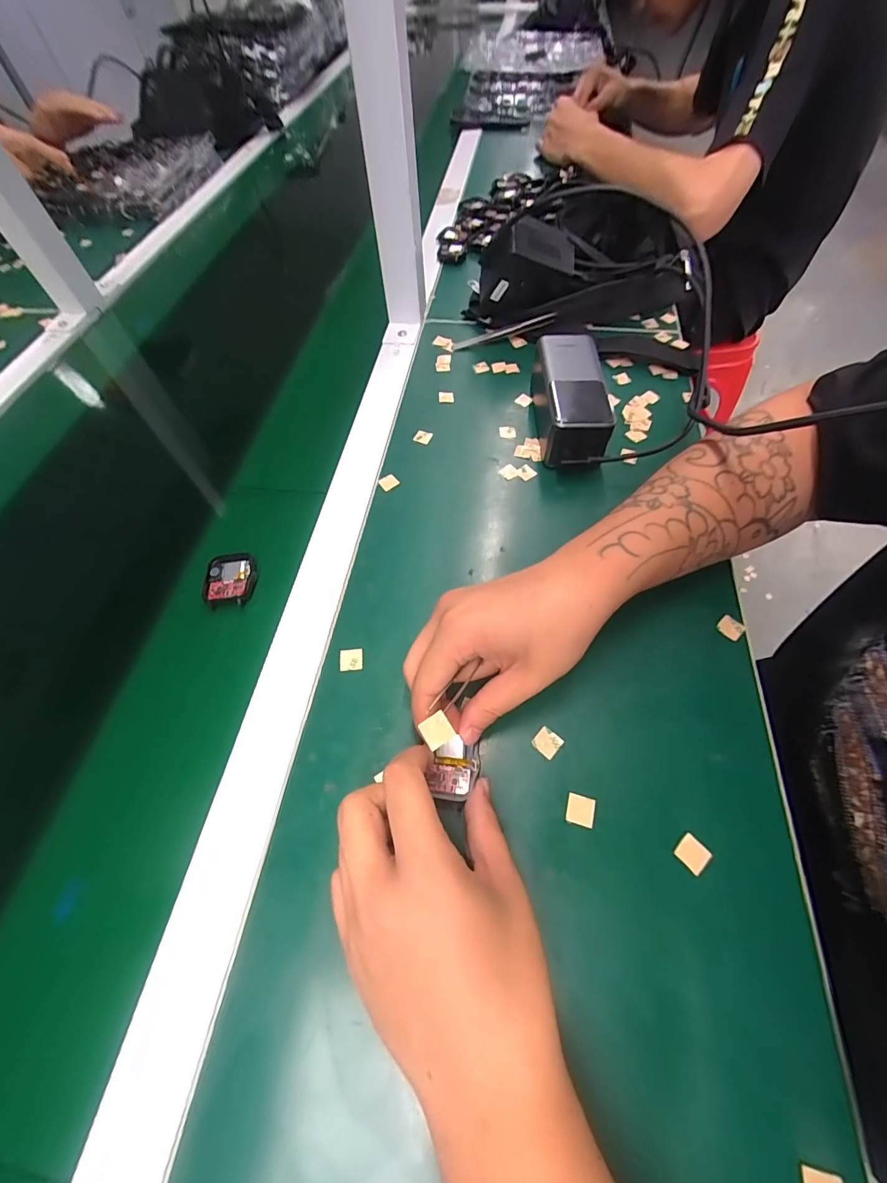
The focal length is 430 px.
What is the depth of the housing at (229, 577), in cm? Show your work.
Edges: (204, 581), (256, 580)
Real size ~ 4.2 cm
Size in pixels = sqrt((256 - 204)**2 + (581 - 580)**2) = 52 px
Depth = focal length * real size / size in pixels = 430 * 4.2 / 52 = 34.7 cm
